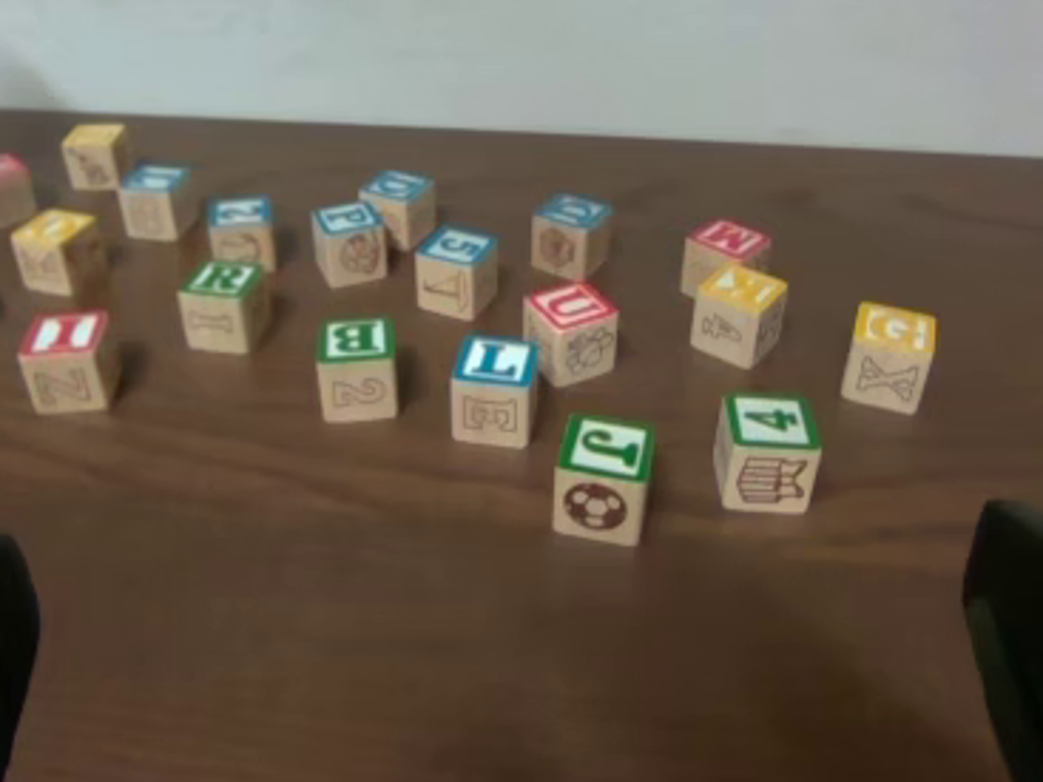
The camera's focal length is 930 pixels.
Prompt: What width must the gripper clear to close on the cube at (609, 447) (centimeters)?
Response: 2.9cm

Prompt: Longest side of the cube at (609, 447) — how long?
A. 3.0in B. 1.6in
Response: B

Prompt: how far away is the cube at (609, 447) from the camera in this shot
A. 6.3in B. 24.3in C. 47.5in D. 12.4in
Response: D

